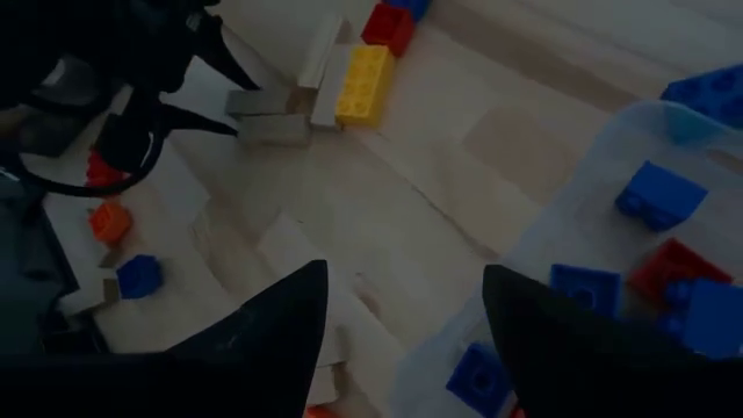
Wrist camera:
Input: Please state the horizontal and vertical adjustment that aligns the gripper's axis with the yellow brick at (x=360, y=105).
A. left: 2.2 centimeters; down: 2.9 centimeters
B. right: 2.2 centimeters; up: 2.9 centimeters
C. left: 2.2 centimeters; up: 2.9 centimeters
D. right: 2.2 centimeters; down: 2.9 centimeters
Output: C.
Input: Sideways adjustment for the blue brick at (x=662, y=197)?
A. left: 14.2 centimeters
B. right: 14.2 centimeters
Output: B.
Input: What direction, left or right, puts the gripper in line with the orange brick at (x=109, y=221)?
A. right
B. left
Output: B.
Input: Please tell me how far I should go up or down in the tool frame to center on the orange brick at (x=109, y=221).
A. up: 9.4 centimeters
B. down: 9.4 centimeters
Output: B.
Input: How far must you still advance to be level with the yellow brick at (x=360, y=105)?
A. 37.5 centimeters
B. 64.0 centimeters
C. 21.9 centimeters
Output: C.
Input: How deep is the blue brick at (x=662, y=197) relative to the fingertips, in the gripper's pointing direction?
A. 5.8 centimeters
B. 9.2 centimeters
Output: B.
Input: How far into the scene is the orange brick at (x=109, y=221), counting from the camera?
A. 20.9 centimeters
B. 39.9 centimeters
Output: B.
